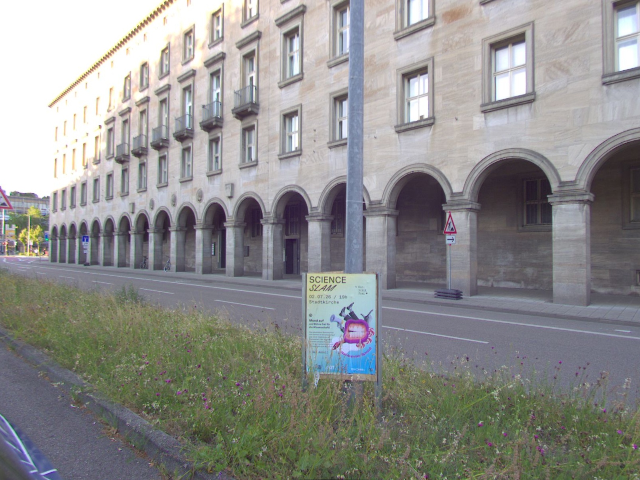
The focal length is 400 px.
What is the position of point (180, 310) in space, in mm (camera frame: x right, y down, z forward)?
(-3718, 1834, 10783)

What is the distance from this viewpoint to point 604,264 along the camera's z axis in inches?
560

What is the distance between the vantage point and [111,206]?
38043 millimetres

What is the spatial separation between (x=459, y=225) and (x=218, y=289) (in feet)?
36.1

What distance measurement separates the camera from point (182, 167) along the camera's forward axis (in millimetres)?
29029

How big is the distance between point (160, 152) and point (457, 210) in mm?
24937

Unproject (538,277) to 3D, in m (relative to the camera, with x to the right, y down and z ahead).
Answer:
(8.75, 1.44, 15.71)

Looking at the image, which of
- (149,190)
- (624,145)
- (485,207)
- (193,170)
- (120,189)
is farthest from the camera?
(120,189)

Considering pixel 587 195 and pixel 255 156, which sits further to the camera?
pixel 255 156

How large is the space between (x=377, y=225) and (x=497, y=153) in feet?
18.1

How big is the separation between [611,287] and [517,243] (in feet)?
11.7

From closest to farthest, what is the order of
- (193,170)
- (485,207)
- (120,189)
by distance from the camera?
(485,207) → (193,170) → (120,189)

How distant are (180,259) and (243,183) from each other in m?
9.34

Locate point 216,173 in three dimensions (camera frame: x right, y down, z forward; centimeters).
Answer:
(-662, -410, 2569)

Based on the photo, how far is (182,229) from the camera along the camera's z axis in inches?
1166

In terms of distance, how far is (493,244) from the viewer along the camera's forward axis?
17.0 m

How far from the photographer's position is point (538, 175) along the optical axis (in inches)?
622

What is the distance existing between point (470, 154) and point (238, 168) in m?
14.3

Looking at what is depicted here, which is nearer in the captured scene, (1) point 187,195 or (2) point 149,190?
(1) point 187,195

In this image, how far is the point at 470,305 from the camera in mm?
12464

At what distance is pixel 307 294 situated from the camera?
16922mm

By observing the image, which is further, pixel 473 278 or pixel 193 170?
pixel 193 170

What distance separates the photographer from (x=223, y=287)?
65.7 ft
